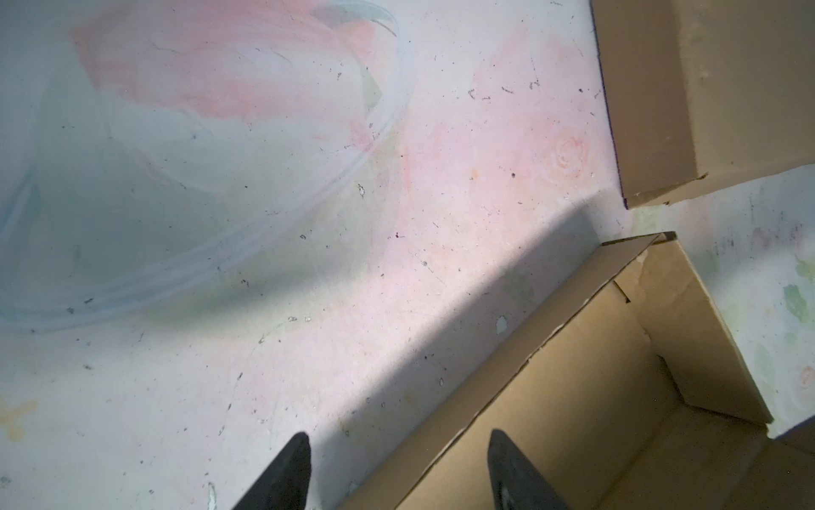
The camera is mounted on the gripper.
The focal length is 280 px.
In the left-right direction, how far is the cardboard box @ <618, 390> from the fingers in millimetres? right 186
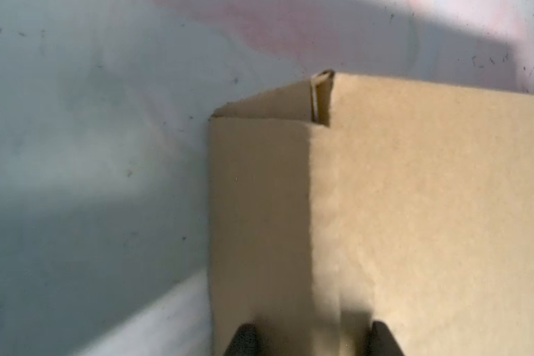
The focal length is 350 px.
In the left-right direction, how far is the box @ <407, 201> from the fingers in millimetres? right 30
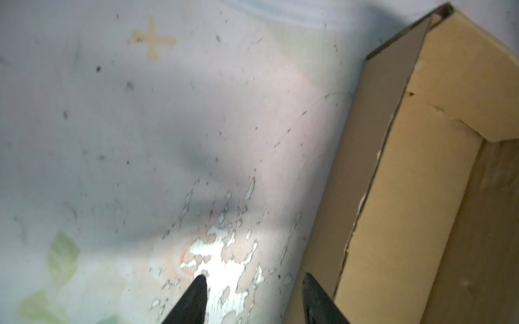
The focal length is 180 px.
In the left-right direction, how far is the cardboard box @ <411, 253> from the fingers in millimetres? right 145
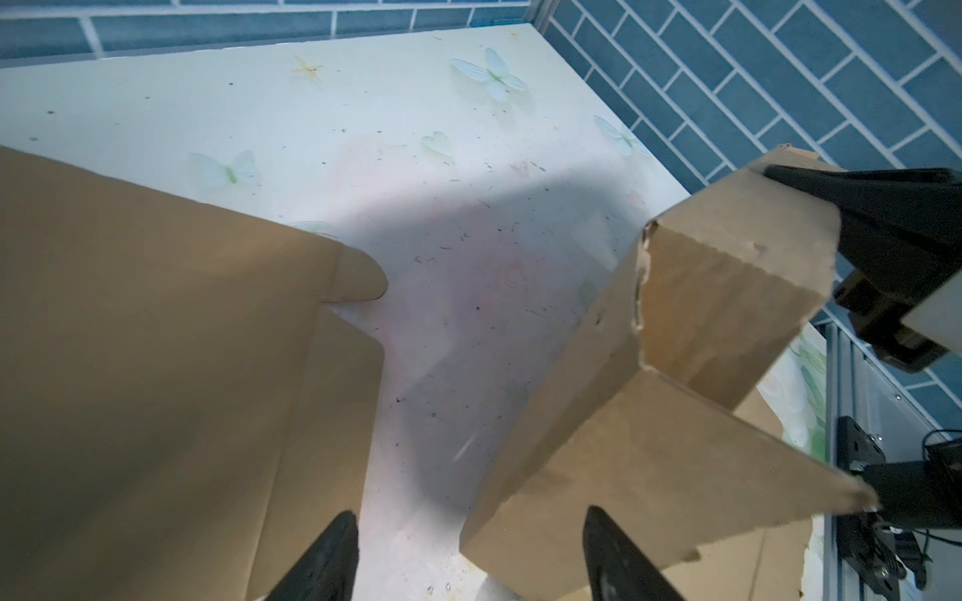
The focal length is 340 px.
In the left-right direction, how far is the cardboard @ <188, 389> from the fingers in millimetres? left 151
